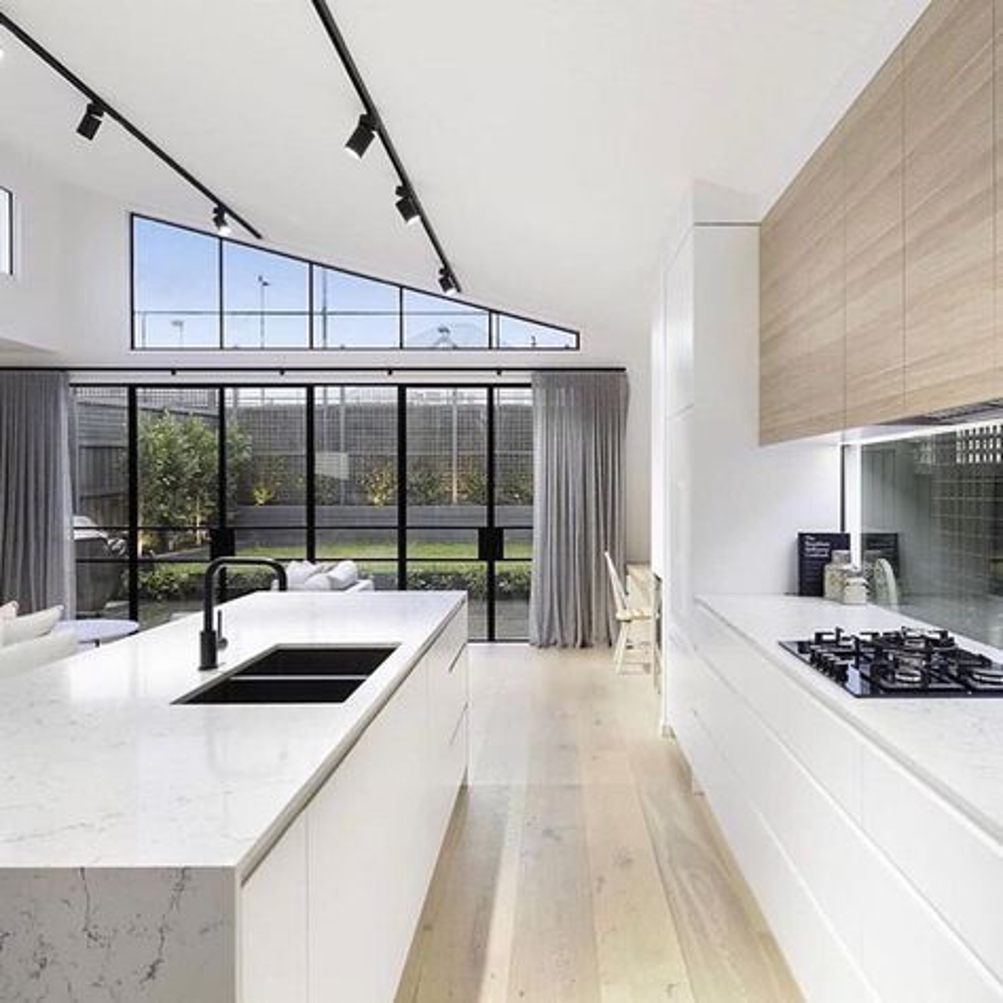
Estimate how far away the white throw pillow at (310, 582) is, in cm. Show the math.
Edges: (294, 589), (332, 589)
Physical size ≈ 28.6 cm
Size in the image = 332 - 294 = 38 px
Focal length ≈ 860 px
Distance = focal length × physical size / size in the image = 860 × 28.6 / 38 = 647.3 cm
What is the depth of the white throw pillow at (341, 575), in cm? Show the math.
Edges: (327, 575), (359, 575)
Physical size ≈ 25.4 cm
Size in the image = 359 - 327 = 32 px
Distance = focal length × physical size / size in the image = 860 × 25.4 / 32 = 682.6 cm
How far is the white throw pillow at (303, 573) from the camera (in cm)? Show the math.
Edges: (285, 570), (316, 570)
Physical size ≈ 24.6 cm
Size in the image = 316 - 285 = 31 px
Distance = focal length × physical size / size in the image = 860 × 24.6 / 31 = 682.5 cm
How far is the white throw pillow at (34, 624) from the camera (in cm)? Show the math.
Edges: (0, 621), (61, 620)
Physical size ≈ 29.1 cm
Size in the image = √((61 - 0)² + (621 - 620)²) = 61 px
Distance = focal length × physical size / size in the image = 860 × 29.1 / 61 = 410.3 cm
